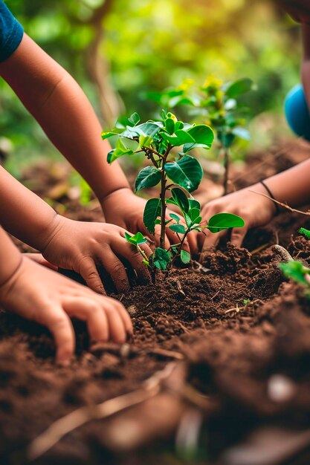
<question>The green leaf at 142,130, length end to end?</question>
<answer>It's about 41 millimetres long.</answer>
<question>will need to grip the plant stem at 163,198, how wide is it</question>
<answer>That'd be about 6 millimetres.</answer>
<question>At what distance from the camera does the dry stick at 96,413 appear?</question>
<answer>Looks like 516 millimetres.</answer>
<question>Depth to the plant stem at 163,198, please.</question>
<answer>I'd estimate 682 millimetres.</answer>
